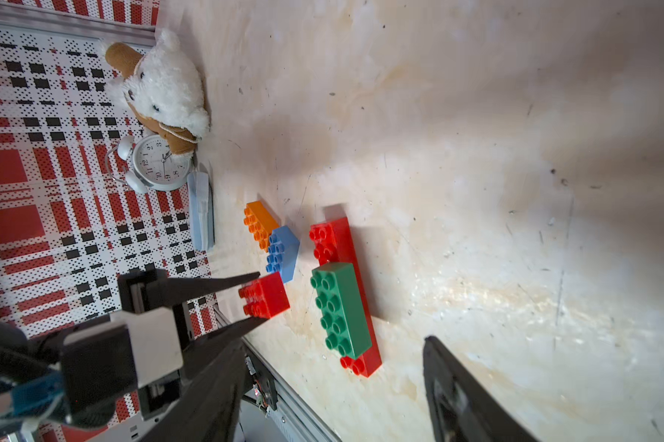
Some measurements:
Operator: With focus locked on the green lego brick at 338,301, does the blue brick at 284,244 sit behind the focus or in front of the focus?
Robot: behind the focus
Operator: Pulled directly away from the camera, would the green lego brick at 338,301 lead the way ahead of the blue brick at 284,244?
Robot: no
